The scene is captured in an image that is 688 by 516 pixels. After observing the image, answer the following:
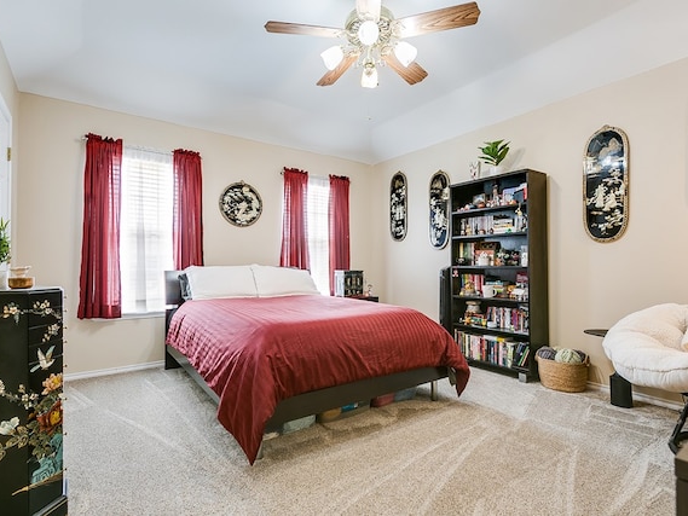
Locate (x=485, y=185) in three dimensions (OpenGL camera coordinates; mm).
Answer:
(1568, 805, -4148)

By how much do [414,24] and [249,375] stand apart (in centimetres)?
228

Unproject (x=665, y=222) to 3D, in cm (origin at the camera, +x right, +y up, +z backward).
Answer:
(248, 27, -290)

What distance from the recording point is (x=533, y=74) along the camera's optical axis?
136 inches

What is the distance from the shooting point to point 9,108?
2919 millimetres

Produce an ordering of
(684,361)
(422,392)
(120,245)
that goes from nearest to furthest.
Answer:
(684,361) → (422,392) → (120,245)

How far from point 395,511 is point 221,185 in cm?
383

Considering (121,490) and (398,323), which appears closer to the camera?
(121,490)

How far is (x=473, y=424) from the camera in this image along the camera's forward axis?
8.21ft

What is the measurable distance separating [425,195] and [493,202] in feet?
3.91

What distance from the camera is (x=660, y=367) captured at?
2.03 meters

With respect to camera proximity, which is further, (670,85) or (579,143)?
(579,143)

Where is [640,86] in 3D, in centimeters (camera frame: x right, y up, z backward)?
(239, 139, -303)

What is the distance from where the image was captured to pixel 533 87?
3.55 meters

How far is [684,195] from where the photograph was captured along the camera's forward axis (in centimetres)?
281

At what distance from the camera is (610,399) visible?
2959 mm

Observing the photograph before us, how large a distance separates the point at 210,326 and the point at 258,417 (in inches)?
38.6

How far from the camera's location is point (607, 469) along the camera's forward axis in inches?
77.0

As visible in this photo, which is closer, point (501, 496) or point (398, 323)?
point (501, 496)

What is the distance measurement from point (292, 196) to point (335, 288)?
138 cm

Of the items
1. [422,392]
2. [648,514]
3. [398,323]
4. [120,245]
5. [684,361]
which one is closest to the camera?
[648,514]

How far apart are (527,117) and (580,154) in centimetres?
68

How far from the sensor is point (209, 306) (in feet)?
10.6
